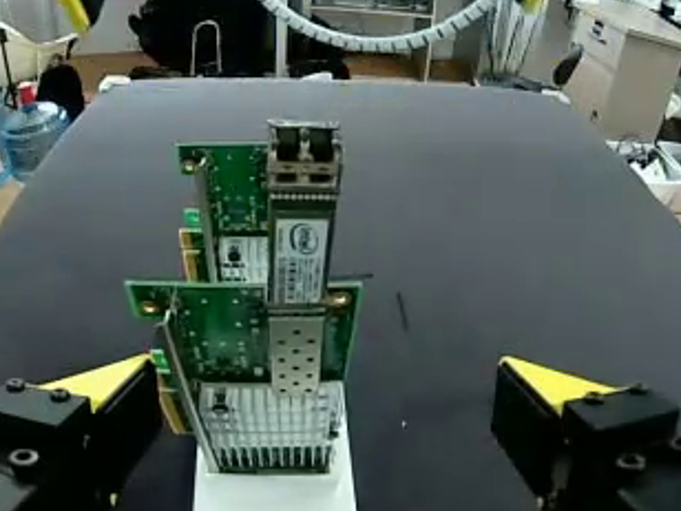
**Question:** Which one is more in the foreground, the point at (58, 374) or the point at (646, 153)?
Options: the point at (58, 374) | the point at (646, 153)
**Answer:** the point at (58, 374)

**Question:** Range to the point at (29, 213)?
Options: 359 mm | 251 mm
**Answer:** 359 mm

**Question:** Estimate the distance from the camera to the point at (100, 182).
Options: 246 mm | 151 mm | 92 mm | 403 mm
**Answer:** 403 mm

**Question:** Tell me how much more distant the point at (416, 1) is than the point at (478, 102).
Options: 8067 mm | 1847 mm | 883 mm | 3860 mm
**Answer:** 1847 mm

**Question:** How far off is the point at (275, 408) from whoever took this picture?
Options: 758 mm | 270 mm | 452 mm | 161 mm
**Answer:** 161 mm

